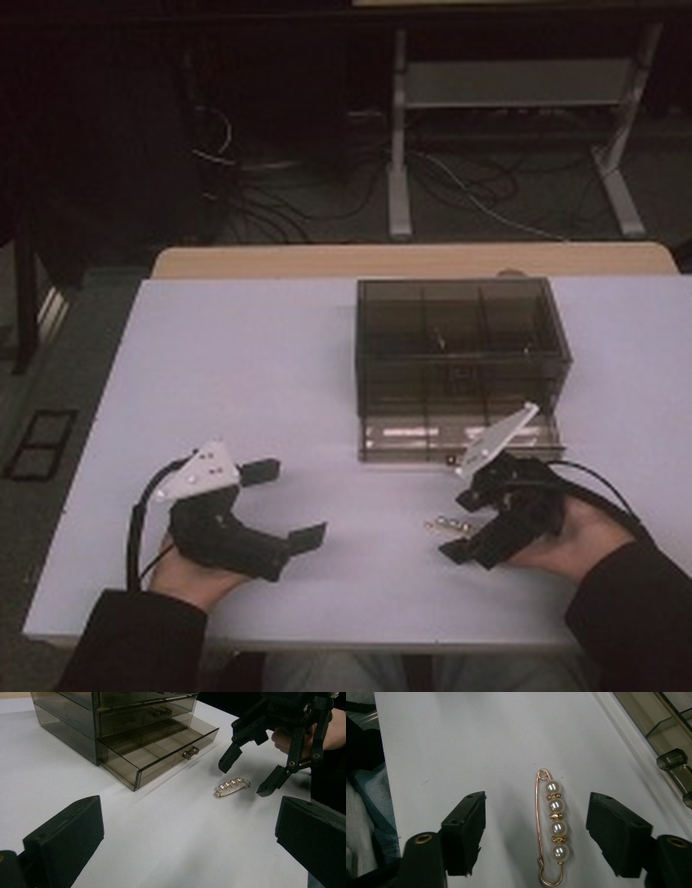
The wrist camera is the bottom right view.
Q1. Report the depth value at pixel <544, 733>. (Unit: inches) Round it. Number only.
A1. 5

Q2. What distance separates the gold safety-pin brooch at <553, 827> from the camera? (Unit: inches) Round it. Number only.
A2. 4

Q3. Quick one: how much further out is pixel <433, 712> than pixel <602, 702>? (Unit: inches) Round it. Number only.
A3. 1

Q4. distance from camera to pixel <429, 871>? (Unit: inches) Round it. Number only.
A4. 2

